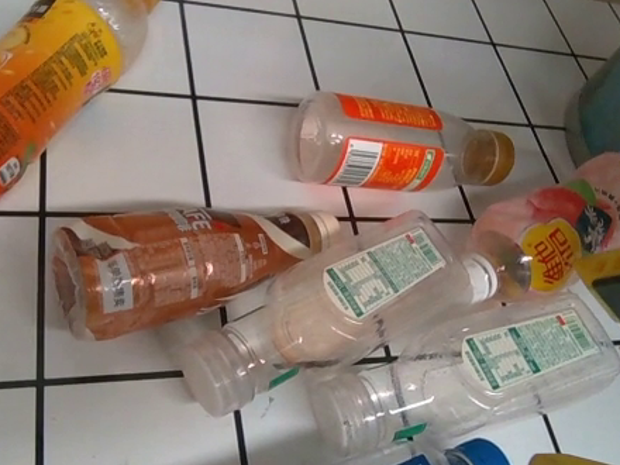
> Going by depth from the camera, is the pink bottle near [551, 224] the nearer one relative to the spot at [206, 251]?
no
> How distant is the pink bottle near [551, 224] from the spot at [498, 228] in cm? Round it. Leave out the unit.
3
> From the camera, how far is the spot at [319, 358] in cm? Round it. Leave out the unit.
28
